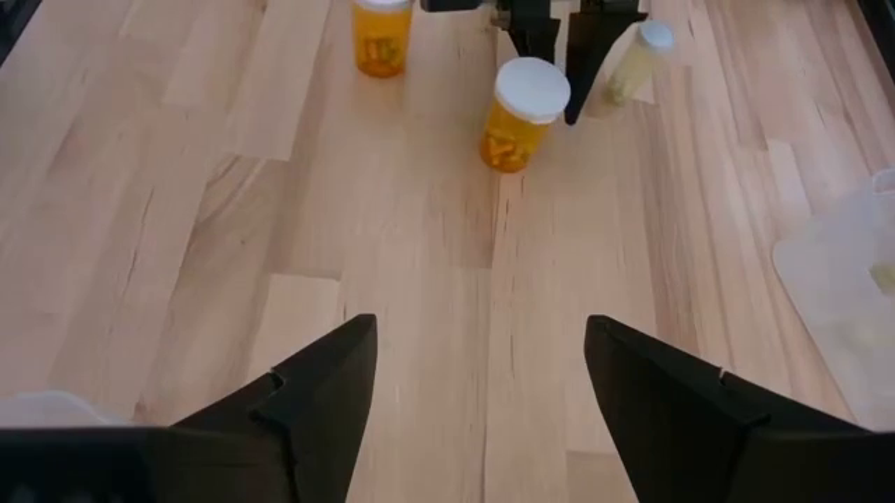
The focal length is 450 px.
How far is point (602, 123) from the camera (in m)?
0.356
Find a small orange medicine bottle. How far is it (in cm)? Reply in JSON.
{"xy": [533, 91], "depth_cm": 27.1}
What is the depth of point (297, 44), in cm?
34.3
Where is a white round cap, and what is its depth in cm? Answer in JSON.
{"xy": [653, 32], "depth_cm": 31.3}
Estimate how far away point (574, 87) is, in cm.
30.7
